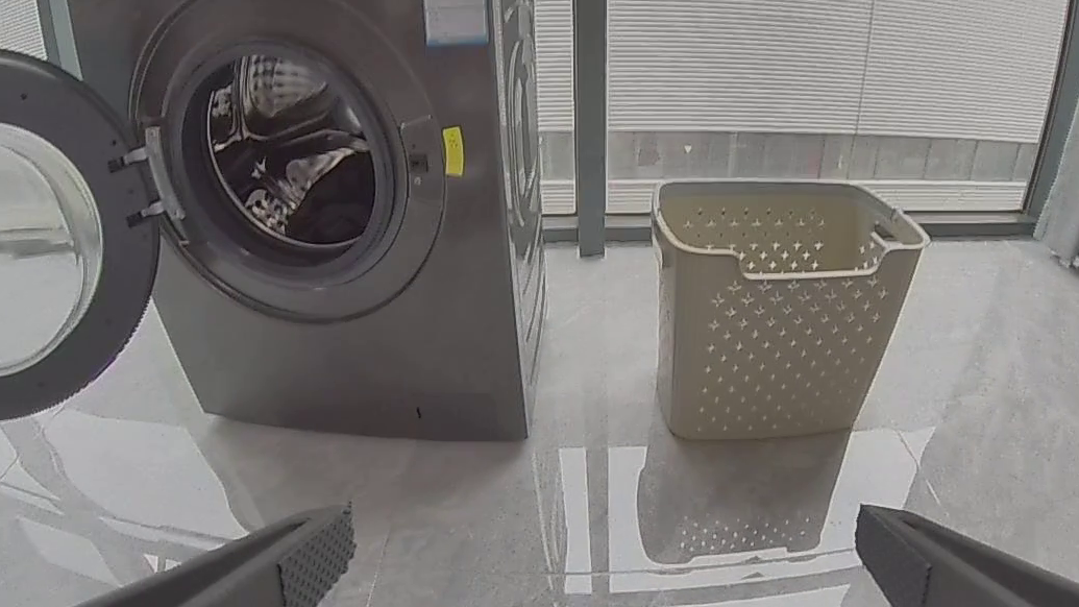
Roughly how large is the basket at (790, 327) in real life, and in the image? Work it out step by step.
True span ~ 42.0 cm
Edge pixels: (790, 181), (790, 435)
Span in the image = 435 - 181 = 254 px
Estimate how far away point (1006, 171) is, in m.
1.477
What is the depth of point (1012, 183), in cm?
149.6
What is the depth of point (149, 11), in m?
0.506
